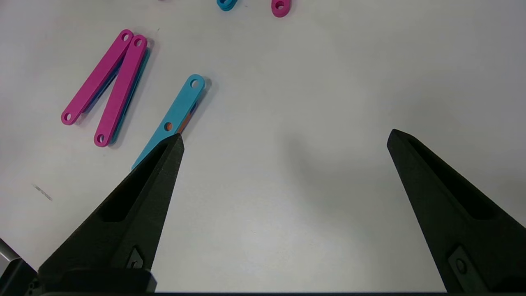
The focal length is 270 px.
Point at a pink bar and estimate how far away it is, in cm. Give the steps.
Location: (112, 58)
Edges: (64, 123), (131, 31)
Apparent size = sqrt((131 - 64)**2 + (123 - 31)**2) = 114 px
Real size ~ 12.9 cm
Depth = focal length * real size / apparent size = 270 * 12.9 / 114 = 30.6 cm
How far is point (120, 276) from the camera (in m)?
0.062
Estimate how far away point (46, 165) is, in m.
0.314
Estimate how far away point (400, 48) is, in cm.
23.1
